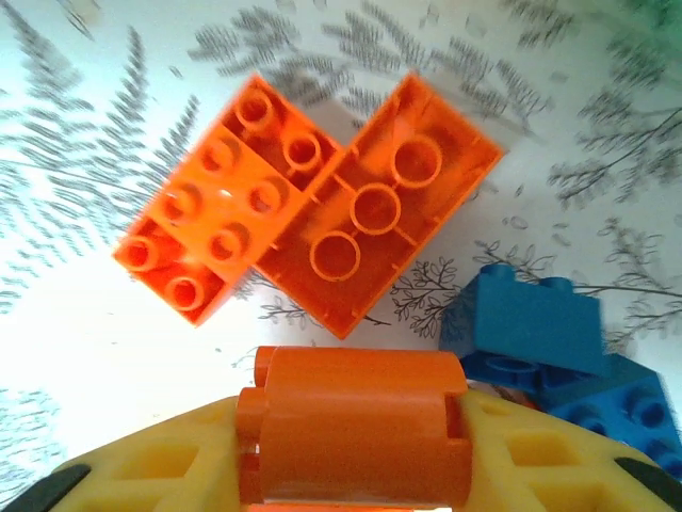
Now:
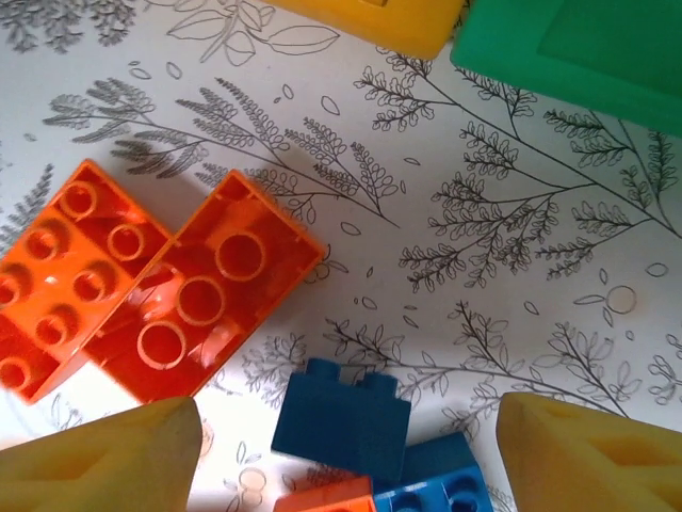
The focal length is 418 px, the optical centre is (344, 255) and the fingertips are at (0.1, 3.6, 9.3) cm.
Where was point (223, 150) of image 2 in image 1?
[368, 75]
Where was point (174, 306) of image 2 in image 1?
[347, 217]
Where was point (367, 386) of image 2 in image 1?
[548, 285]
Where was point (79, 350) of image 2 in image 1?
[252, 265]
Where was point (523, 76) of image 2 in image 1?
out of view
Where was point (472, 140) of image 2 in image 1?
[619, 52]
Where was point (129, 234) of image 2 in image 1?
[306, 143]
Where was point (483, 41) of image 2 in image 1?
out of view
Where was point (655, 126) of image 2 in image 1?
out of view
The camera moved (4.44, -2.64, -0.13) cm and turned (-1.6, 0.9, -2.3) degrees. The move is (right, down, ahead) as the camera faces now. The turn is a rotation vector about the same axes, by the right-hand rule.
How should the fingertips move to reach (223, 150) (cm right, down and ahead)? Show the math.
Same point in image 1: (368, 75)
Lens distortion: small
Without the rotation = (368, 75) rotated by (1.6, -0.9, 2.3) degrees = (369, 62)
Shift in x = 369 − 223 = 146 px
Pixels from centre = 369 − 344 = 25 px
Depth = (focal length × move right − pixels from centre × move ahead) ÷ shift = (418 × 4.44 − 25 × (-0.13)) ÷ 146 = (1855.92 − (-3.25)) ÷ 146 = 1859.17 ÷ 146 = 12.7 cm
Right of the camera = (x − centre x) × depth ÷ focal length = (223 − 344) × 12.7 ÷ 418 = -3.7 cm
Down from the camera = (y − centre y) × depth ÷ focal length = (150 − 255) × 12.7 ÷ 418 = -3.2 cm
Offset = (right, down, depth) − fingertips = (-3.7, -3.2, 12.7) − (0.1, 3.6, 9.3) = (-3.8, -6.8, 3.4) cm
Between the fingers? no
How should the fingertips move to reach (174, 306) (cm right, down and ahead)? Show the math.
Same point in image 1: (347, 217)
Lens distortion: small
Without the rotation = (347, 217) rotated by (1.6, -0.9, 2.3) degrees = (342, 205)
Shift in x = 342 − 174 = 168 px
Pixels from centre = 342 − 344 = -2 px
Depth = (focal length × move right − pixels from centre × move ahead) ÷ shift = (418 × 4.44 − (-2) × (-0.13)) ÷ 168 = (1855.92 − 0.26) ÷ 168 = 1855.66 ÷ 168 = 11.0 cm
Right of the camera = (x − centre x) × depth ÷ focal length = (174 − 344) × 11.0 ÷ 418 = -4.5 cm
Down from the camera = (y − centre y) × depth ÷ focal length = (306 − 255) × 11.0 ÷ 418 = 1.3 cm
Offset = (right, down, depth) − fingertips = (-4.5, 1.3, 11.0) − (0.1, 3.6, 9.3) = (-4.6, -2.3, 1.7) cm
Between the fingers? no
